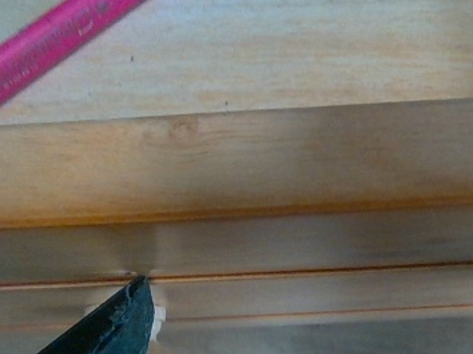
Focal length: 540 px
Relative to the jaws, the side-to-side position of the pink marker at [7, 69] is 4.7 in to the left.
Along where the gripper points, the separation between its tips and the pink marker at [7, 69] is 4.2 in.
